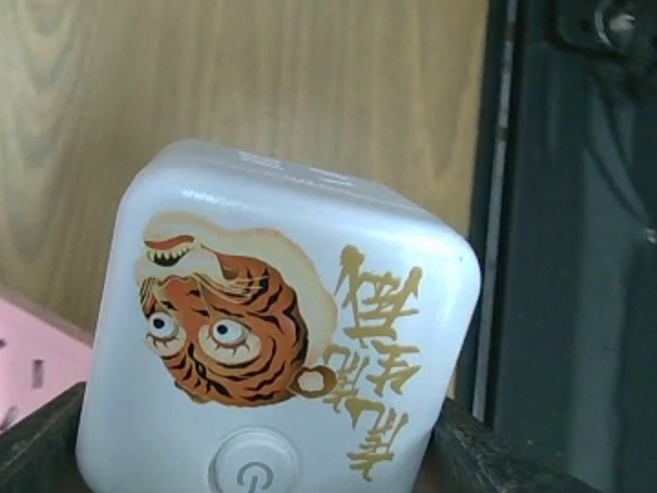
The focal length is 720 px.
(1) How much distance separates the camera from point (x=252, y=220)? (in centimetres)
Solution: Approx. 10.3 cm
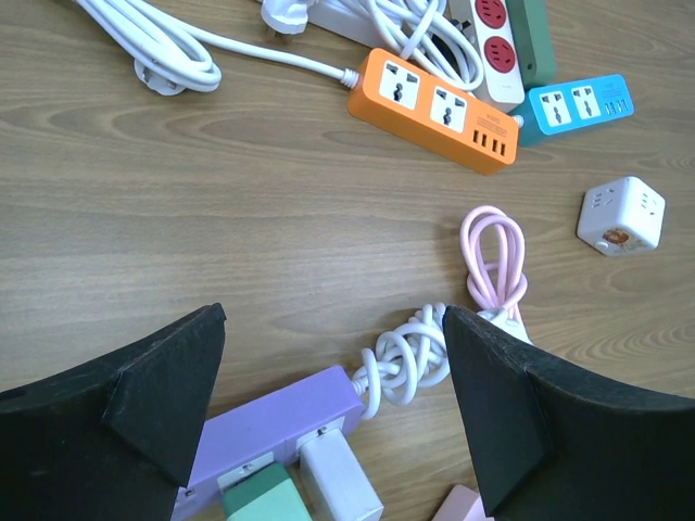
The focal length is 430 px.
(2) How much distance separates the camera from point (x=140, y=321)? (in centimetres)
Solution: Approx. 27.6 cm
